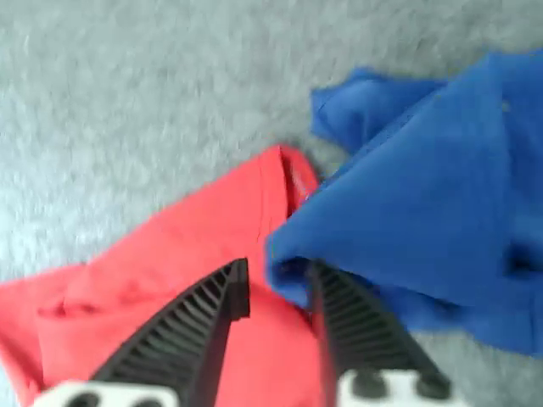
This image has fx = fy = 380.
Q: Need depth of the point at (x=283, y=69) from the camera. In cm, please. Just the number.
A: 25.7
Q: Which sits in front relative to the camera, the point at (x=143, y=372) or the red shirt near (x=170, y=280)?
A: point at (x=143, y=372)
Q: how about the point at (x=113, y=71), is it farther than 20 centimetres from the camera
(Y/N)
A: Y
Q: Order the point at (x=320, y=94) and the point at (x=143, y=336) by distance to the camera: which is closest?
A: point at (x=143, y=336)
Q: How far does the point at (x=53, y=120) lie from the point of view of this shot, in cm? Just the number.
A: 30.2
Q: More than 6.3 centimetres between the camera and the point at (x=163, y=339)? (Y/N)
A: Y
Q: dist the point at (x=320, y=94) to the red shirt near (x=170, y=280), in cm? Just the number.
A: 15.6
